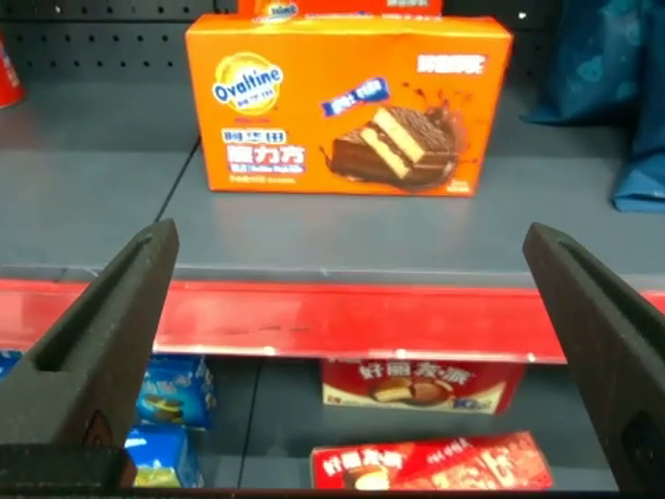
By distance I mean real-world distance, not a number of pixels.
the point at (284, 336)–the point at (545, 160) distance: 24.7cm
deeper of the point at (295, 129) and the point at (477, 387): The point at (477, 387)
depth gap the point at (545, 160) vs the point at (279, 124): 6.6cm
